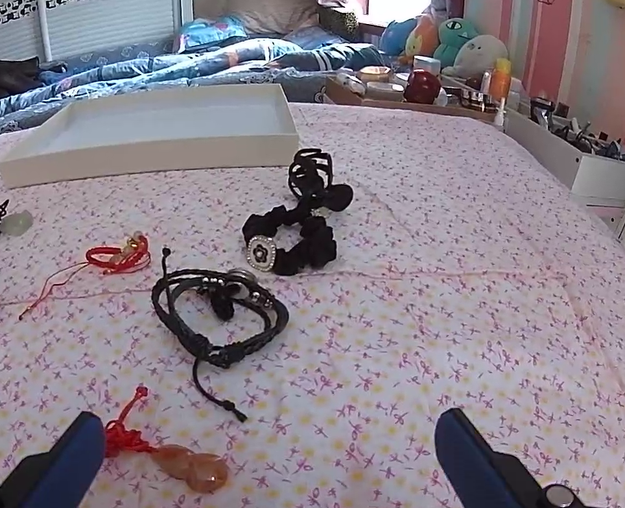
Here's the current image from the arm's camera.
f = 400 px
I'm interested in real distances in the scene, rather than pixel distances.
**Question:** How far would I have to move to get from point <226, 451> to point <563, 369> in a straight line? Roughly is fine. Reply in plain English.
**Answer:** Straight-line distance, point <226, 451> to point <563, 369>: 20 centimeters.

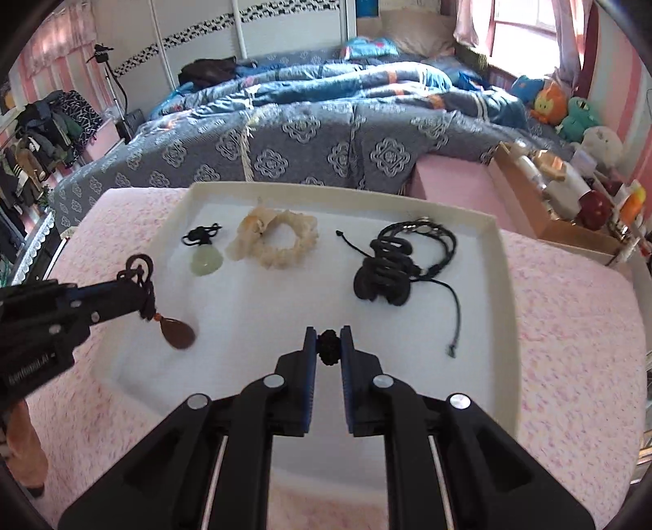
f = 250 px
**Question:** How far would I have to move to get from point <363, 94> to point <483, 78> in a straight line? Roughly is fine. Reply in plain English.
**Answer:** Straight-line distance, point <363, 94> to point <483, 78>: 104 centimeters.

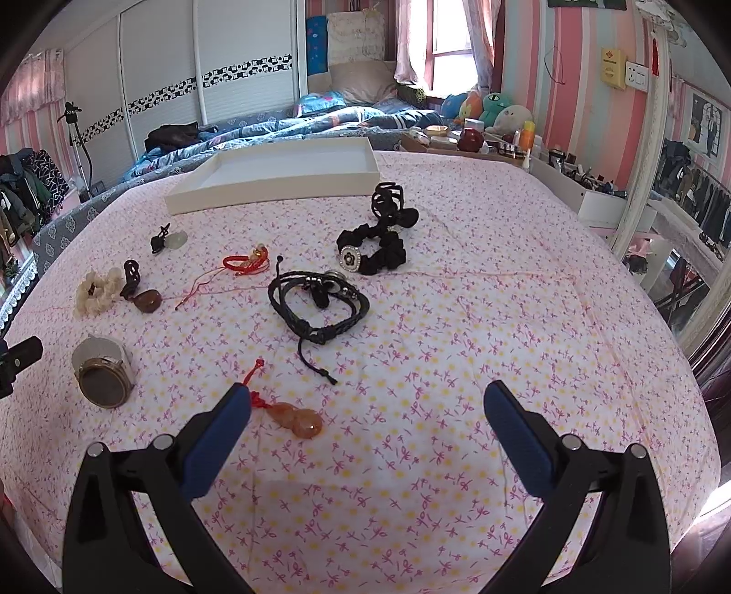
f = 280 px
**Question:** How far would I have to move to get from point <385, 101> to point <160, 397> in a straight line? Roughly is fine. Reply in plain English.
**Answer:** Straight-line distance, point <385, 101> to point <160, 397>: 255 centimeters.

